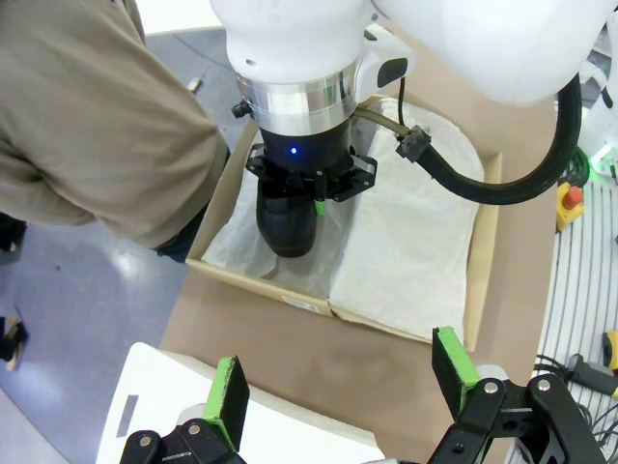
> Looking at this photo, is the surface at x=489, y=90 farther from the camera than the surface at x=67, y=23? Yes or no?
no
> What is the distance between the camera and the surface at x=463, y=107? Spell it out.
twenty-four inches
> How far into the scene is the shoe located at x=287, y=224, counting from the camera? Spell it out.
fifteen inches
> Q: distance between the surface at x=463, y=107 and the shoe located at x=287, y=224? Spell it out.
nineteen inches
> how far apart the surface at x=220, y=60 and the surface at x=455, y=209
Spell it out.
eighty inches
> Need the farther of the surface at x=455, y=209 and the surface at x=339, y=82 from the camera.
the surface at x=455, y=209
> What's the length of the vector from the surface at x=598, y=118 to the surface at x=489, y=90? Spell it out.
twenty-nine inches
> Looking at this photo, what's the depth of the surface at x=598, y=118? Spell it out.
twenty-two inches
